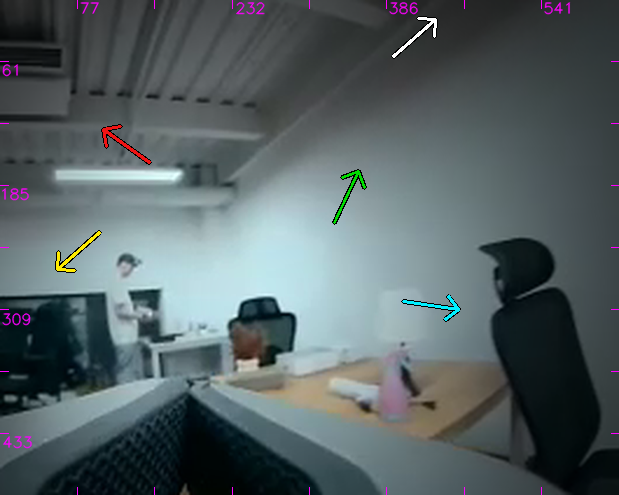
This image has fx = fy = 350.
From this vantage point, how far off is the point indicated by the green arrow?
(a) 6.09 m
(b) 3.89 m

b

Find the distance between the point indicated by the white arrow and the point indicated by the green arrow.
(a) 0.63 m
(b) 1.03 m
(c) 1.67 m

c

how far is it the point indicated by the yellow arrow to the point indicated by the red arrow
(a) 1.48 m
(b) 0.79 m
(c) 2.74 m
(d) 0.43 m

c

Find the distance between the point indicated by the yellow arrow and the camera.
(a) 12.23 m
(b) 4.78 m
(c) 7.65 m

b

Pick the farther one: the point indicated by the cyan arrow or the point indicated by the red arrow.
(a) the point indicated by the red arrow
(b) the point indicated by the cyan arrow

a

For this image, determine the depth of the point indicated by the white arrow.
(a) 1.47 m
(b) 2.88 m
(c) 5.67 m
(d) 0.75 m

b

